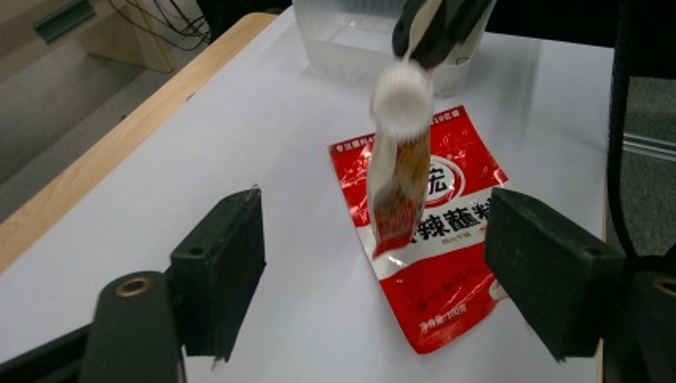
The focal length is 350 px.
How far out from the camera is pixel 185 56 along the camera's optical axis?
5.321 feet

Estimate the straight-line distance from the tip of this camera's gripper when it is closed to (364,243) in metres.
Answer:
0.204

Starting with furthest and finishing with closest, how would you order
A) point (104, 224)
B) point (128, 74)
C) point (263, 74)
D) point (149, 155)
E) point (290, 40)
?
point (128, 74) → point (290, 40) → point (263, 74) → point (149, 155) → point (104, 224)

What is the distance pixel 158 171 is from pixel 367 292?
0.894 feet

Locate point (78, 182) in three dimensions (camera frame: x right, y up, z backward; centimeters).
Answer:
(-31.6, 1.0, -41.9)

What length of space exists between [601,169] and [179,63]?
171.0cm

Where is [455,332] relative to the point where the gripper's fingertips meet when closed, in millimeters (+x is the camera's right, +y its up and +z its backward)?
(75, -96, -136)

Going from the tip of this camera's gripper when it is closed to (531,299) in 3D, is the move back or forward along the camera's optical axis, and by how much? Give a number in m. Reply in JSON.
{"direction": "back", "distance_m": 0.031}

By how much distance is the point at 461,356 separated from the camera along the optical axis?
0.251 meters

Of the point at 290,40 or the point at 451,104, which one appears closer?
the point at 451,104

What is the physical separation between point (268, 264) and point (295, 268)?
26 millimetres

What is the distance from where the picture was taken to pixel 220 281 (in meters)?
0.071

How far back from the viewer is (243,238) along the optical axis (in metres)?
0.084

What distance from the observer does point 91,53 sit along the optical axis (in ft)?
5.729

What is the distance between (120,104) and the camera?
148.5cm

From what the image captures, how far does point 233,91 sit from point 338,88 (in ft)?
0.473

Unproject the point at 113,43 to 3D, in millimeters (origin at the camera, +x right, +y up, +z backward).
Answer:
(-1036, 682, -1590)

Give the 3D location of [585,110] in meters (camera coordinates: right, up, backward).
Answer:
(0.282, 0.090, -0.387)

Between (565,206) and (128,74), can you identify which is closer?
(565,206)

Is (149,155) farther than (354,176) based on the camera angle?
Yes

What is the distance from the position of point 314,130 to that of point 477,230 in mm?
213

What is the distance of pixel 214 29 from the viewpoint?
1.353 metres

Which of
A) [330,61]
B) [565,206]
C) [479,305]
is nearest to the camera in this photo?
[479,305]

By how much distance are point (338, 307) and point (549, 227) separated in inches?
8.95

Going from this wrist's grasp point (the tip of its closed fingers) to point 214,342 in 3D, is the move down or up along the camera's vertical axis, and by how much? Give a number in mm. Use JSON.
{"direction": "down", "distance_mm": 25}

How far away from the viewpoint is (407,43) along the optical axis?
15.6cm

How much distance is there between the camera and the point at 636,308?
58mm
